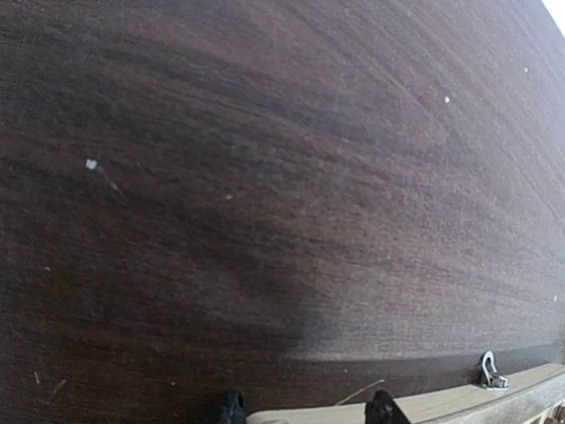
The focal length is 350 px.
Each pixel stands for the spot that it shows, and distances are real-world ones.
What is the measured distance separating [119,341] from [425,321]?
115 millimetres

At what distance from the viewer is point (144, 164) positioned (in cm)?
8.5

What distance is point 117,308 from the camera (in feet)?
0.26

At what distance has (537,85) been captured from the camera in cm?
20.7

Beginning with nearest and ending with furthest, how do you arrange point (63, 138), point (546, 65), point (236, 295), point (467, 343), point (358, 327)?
point (63, 138) < point (236, 295) < point (358, 327) < point (467, 343) < point (546, 65)

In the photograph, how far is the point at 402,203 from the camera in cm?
12.7

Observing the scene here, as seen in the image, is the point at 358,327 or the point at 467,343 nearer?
the point at 358,327

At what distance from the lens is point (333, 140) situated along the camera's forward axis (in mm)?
113

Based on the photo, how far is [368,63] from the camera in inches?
4.78

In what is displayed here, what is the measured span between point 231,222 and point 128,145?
0.113 feet

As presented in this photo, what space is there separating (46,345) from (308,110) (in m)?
0.10

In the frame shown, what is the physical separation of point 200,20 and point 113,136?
4.2 centimetres

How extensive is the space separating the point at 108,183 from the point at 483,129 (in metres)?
0.17

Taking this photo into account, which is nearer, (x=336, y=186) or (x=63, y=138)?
(x=63, y=138)

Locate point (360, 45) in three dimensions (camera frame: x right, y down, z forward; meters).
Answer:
(0.028, -0.062, 0.120)

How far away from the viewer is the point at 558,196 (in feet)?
0.72

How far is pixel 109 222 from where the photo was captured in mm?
80

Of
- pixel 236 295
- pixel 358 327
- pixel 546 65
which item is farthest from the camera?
pixel 546 65

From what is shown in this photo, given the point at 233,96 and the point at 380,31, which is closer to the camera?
the point at 233,96

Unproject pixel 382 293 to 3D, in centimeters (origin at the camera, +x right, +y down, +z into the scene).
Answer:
(3.6, 2.9, 12.2)

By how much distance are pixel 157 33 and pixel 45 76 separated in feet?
0.11

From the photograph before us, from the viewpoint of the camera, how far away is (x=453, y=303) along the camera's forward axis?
14.4 cm

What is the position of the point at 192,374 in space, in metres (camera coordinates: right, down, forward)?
(-0.025, 0.044, 0.089)
